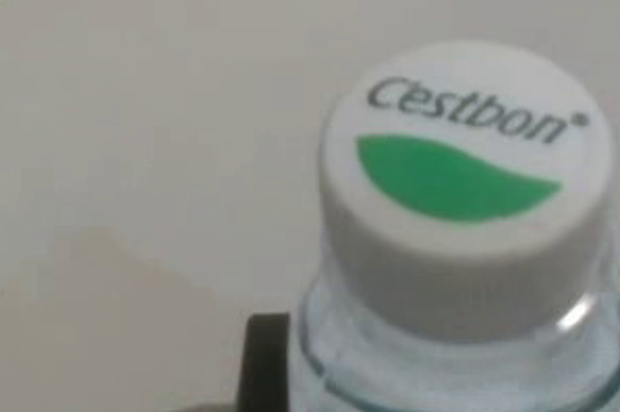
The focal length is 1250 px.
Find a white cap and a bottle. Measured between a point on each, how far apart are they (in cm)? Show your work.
White cap: pixel (465, 154), depth ≈ 14.2 cm
Bottle: pixel (475, 371), depth ≈ 14.8 cm
Difference in the image plane ≈ 2.6 cm
Depth difference = 14.8 − 14.2 = 0.6 cm
Straight-line distance = √(difference in the image plane² + depth difference²) = √(2.6² + 0.6²) = 2.7 cm
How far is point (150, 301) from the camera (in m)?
0.46
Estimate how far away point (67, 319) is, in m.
0.46
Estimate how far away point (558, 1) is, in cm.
55.3
